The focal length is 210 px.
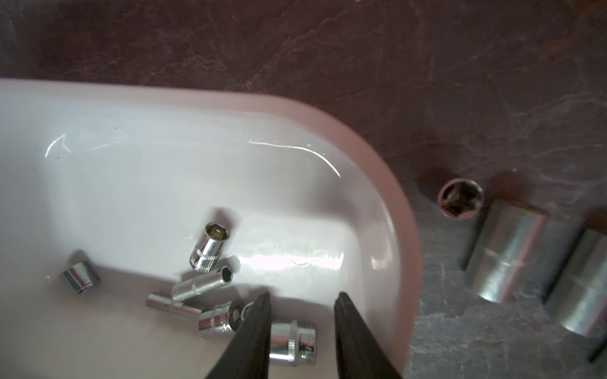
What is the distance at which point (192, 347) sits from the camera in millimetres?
154

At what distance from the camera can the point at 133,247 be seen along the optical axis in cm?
15.8

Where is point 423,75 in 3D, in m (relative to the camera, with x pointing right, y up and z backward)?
(0.061, 0.051, -0.105)

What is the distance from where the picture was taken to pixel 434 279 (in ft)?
0.417

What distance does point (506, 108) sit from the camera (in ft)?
0.334

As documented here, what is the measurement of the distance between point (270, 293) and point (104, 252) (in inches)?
5.27

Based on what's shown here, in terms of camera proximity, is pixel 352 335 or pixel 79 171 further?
pixel 79 171

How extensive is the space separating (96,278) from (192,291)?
89mm

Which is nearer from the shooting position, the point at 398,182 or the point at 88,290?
the point at 398,182

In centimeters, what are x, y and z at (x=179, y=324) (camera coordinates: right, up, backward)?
(-9.2, -9.8, -16.3)

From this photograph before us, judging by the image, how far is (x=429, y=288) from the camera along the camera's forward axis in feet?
0.423

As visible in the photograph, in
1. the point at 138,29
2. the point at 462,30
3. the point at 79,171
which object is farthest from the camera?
the point at 79,171

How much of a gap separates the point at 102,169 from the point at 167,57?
0.086m

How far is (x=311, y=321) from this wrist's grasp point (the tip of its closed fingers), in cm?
6.2

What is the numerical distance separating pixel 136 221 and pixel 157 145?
2.26 inches

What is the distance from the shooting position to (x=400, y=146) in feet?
0.374

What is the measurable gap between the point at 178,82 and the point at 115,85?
4.5cm

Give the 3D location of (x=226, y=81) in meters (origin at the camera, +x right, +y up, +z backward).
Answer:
(-0.042, 0.056, -0.123)

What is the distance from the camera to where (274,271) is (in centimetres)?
14.2

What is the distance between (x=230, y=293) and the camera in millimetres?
152

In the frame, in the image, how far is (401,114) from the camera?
0.111 m

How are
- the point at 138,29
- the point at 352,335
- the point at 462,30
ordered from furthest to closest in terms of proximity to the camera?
1. the point at 138,29
2. the point at 462,30
3. the point at 352,335

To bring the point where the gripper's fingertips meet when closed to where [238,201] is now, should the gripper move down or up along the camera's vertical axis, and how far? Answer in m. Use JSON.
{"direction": "up", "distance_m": 0.042}

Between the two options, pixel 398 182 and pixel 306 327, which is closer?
pixel 398 182

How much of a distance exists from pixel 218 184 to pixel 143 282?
10.3 centimetres

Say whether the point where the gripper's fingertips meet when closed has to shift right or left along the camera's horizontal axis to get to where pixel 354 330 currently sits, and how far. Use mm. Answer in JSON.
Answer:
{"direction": "right", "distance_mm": 18}

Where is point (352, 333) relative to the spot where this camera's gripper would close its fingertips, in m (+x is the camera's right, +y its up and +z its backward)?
(0.017, 0.005, 0.024)
